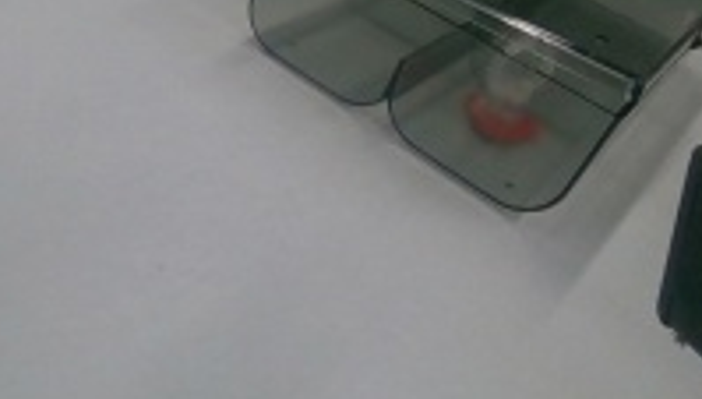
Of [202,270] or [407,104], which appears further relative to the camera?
[407,104]

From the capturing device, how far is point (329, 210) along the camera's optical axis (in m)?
0.221

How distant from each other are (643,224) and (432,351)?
0.350ft

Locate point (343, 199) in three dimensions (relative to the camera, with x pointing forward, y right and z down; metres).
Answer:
(0.227, -0.003, 0.000)

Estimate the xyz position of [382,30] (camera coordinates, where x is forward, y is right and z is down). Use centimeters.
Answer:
(24.1, 0.9, -5.3)

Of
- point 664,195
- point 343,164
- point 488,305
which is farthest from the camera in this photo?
point 664,195

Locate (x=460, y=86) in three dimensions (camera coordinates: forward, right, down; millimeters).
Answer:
(236, 31, -34)

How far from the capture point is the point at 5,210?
0.179 metres

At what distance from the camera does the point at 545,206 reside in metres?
0.240

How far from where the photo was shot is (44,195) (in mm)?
187

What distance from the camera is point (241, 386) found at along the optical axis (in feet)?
0.550

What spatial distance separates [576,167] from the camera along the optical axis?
0.228 m

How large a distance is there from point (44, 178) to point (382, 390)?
0.100 m

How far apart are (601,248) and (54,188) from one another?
0.163 metres

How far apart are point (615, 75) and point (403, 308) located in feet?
0.275

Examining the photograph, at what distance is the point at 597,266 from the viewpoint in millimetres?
243

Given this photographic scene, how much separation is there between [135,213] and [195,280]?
2.6 centimetres

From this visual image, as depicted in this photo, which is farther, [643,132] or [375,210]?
[643,132]

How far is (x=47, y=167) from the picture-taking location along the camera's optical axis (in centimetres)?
19.4

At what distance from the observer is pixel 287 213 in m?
0.213

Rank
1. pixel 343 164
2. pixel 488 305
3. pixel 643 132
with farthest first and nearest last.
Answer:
pixel 643 132, pixel 343 164, pixel 488 305

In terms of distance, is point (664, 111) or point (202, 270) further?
point (664, 111)

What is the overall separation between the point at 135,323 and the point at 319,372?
43mm
